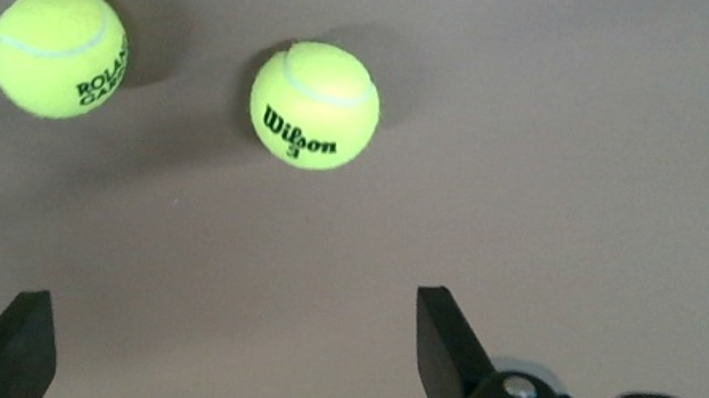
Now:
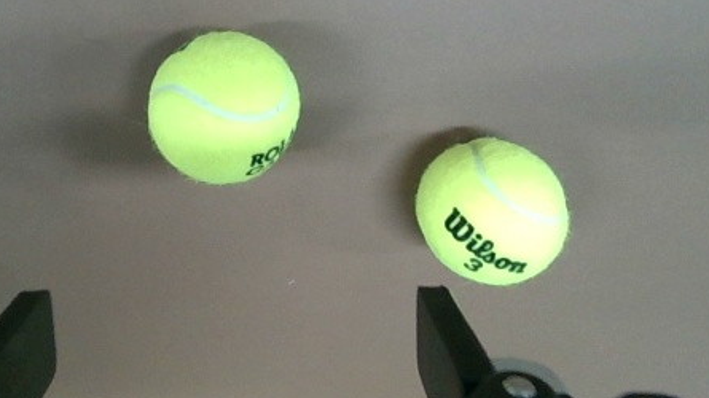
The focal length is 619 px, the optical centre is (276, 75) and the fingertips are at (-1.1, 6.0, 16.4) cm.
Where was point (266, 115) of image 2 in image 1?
[80, 50]
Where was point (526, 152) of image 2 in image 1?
[332, 48]
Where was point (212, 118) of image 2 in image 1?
[34, 58]
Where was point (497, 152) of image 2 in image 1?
[302, 51]
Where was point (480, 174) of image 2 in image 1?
[285, 72]
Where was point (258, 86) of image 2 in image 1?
[68, 26]
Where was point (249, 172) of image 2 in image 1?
[82, 102]
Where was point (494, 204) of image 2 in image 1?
[297, 95]
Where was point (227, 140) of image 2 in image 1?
[53, 77]
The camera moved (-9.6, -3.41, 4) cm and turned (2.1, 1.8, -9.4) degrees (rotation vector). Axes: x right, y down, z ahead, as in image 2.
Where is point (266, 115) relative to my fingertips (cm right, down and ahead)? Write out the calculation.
In image 1: (80, 50)
Lens distortion: small
Corrected for the turn = (80, 50) rotated by (-2.1, -1.8, 9.4) degrees = (64, 39)
Disparity in x = 64 - 266 = -202 px
Pixels from centre = 64 - 276 = -212 px
Depth = (focal length * move right - pixels from centre * move ahead) / disparity = (619 * (-9.6) - (-212) * 4) / (-202) = (-5942.4 - (-848)) / (-202) = -5094.4 / (-202) = 25.2 cm
Right of the camera = (x - centre x) * depth / focal length = (266 - 276) * 25.2 / 619 = -0.4 cm
Down from the camera = (y - centre y) * depth / focal length = (115 - 75) * 25.2 / 619 = 1.6 cm
Offset = (right, down, depth) - fingertips = (-0.4, 1.6, 25.2) - (-1.1, 6.0, 16.4) = (0.7, -4.4, 8.8) cm
Between the fingers? no
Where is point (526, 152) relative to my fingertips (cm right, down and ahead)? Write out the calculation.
In image 1: (332, 48)
Lens distortion: small
Corrected for the turn = (332, 48) rotated by (-2.1, -1.8, 9.4) degrees = (314, 79)
Disparity in x = 314 - 526 = -212 px
Pixels from centre = 314 - 276 = 38 px
Depth = (focal length * move right - pixels from centre * move ahead) / disparity = (619 * (-9.6) - 38 * 4) / (-212) = (-5942.4 - 152) / (-212) = -6094.4 / (-212) = 28.7 cm
Right of the camera = (x - centre x) * depth / focal length = (526 - 276) * 28.7 / 619 = 11.6 cm
Down from the camera = (y - centre y) * depth / focal length = (152 - 75) * 28.7 / 619 = 3.6 cm
Offset = (right, down, depth) - fingertips = (11.6, 3.6, 28.7) - (-1.1, 6.0, 16.4) = (12.7, -2.4, 12.3) cm
Between the fingers? no
